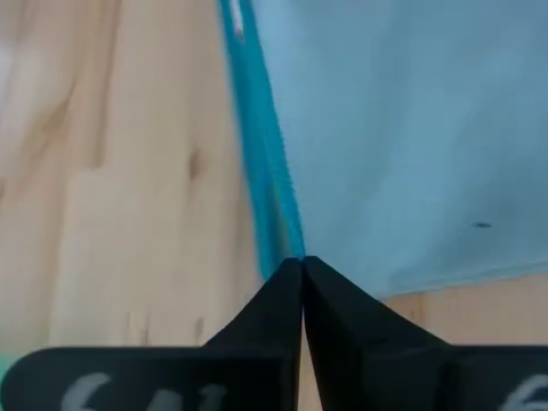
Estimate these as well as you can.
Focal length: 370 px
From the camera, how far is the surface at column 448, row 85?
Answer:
approx. 6 in
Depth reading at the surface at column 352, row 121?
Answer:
approx. 6 in
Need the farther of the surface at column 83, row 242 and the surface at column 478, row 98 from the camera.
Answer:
the surface at column 83, row 242
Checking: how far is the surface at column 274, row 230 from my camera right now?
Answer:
approx. 6 in
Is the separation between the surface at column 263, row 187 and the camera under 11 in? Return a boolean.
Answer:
true
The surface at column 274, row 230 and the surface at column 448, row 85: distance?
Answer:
approx. 4 in
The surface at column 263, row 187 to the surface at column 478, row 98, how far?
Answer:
approx. 4 in
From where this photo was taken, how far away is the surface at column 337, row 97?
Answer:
approx. 6 in
